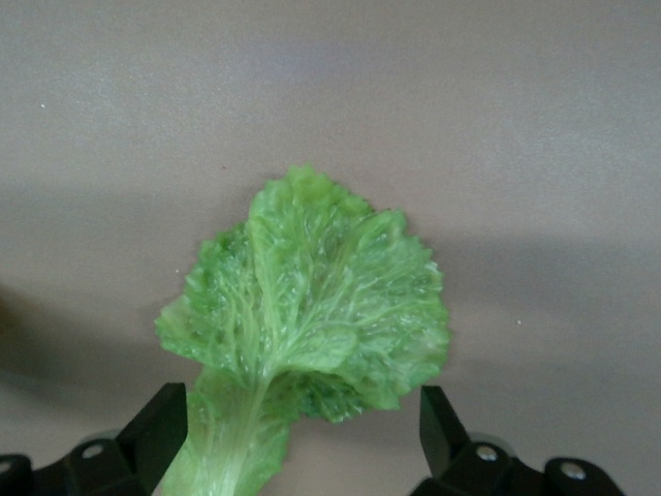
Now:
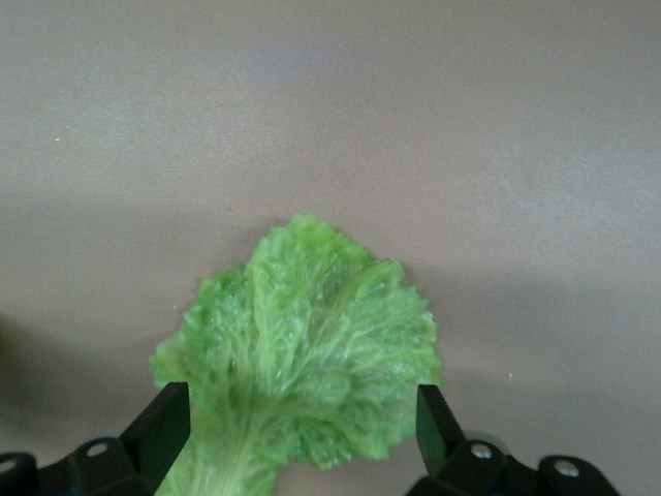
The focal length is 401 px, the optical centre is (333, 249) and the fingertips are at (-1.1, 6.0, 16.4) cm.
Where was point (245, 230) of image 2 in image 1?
[242, 189]
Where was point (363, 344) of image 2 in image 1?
[367, 297]
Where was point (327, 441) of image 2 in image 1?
[338, 395]
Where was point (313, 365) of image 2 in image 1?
[318, 320]
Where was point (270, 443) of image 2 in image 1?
[280, 399]
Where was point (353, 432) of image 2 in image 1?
[362, 384]
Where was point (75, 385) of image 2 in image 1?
[84, 353]
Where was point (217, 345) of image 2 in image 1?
[222, 306]
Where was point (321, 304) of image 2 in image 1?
[323, 259]
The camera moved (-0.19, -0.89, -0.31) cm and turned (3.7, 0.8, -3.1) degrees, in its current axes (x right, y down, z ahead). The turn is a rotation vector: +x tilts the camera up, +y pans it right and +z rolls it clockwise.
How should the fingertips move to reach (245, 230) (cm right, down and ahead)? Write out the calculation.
In image 1: (242, 189)
Lens distortion: small
With the camera's turn undone = (242, 189) rotated by (-3.7, -0.8, 3.1) degrees = (240, 210)
Disparity in y = 210 - 230 = -20 px
Pixels from centre = 210 - 249 = -39 px
Depth = (focal length * move down - pixels from centre * move ahead) / disparity = (401 * (-0.89) - (-39) * (-0.31)) / (-20) = (-356.89 - 12.09) / (-20) = -368.98 / (-20) = 18.4 cm
Right of the camera = (x - centre x) * depth / focal length = (245 - 333) * 18.4 / 401 = -4.0 cm
Down from the camera = (y - centre y) * depth / focal length = (230 - 249) * 18.4 / 401 = -0.9 cm
From the fingertips = (right, down, depth) - fingertips = (-4.0, -0.9, 18.4) - (-1.1, 6.0, 16.4) = (-2.9, -6.9, 2.0) cm
Is that point where the fingertips would close? no
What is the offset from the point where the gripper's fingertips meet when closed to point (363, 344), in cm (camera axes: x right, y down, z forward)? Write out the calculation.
In image 1: (367, 297)
Lens distortion: small
With the camera's turn undone = (367, 297) rotated by (-3.7, -0.8, 3.1) degrees = (358, 325)
Disparity in y = 325 - 344 = -19 px
Pixels from centre = 325 - 249 = 76 px
Depth = (focal length * move down - pixels from centre * move ahead) / disparity = (401 * (-0.89) - 76 * (-0.31)) / (-19) = (-356.89 - (-23.56)) / (-19) = -333.33 / (-19) = 17.5 cm
Right of the camera = (x - centre x) * depth / focal length = (363 - 333) * 17.5 / 401 = 1.3 cm
Down from the camera = (y - centre y) * depth / focal length = (344 - 249) * 17.5 / 401 = 4.1 cm
From the fingertips = (right, down, depth) - fingertips = (1.3, 4.1, 17.5) - (-1.1, 6.0, 16.4) = (2.4, -1.9, 1.1) cm
Is that point where the fingertips would close? maybe
